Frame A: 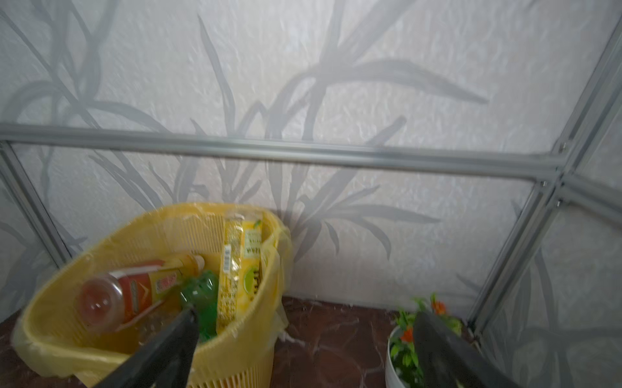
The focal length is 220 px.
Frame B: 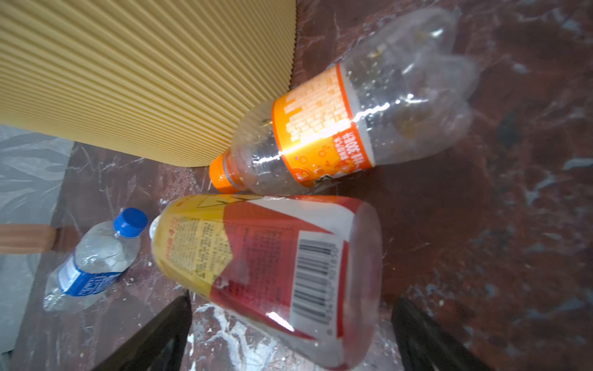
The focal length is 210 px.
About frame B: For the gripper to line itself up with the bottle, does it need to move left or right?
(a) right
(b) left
b
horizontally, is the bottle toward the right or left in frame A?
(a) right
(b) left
b
